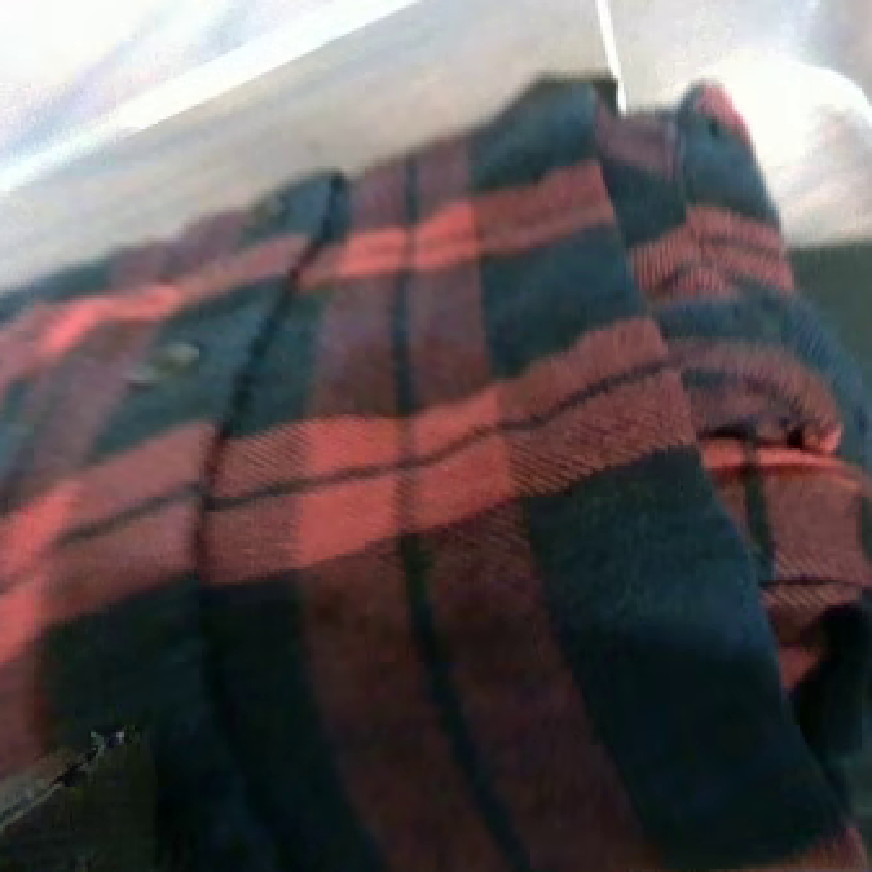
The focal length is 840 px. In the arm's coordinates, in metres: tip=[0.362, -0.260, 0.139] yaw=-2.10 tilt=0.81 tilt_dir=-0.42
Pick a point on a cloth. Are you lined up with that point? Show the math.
Cloth: at (371, 495)
Going straight down, the gripper lands at: (528, 765)
Offset right in the picture ≈ -0.022 m
Offset up in the picture ≈ 0.034 m
Picture right, in the arm's axes = (cos(yaw), sin(yaw)) = (cos(-2.10), sin(-2.10)) = (-0.505, -0.863)
Picture up, in the arm's axes = (-sin(yaw), cos(yaw)) = (0.863, -0.505)
Move = offset right × picture right + offset up × picture up = -0.022 × (-0.505, -0.863) + 0.034 × (0.863, -0.505) = (0.040, 0.002) m
New position = tip + move = (0.362, -0.260) + (0.040, 0.002) = (0.402, -0.258) m
Length of the move = √(0.040² + 0.002²) = 0.040 m
Lined up (within 0.02 m)? 0.040 ≥ 0.02, so no
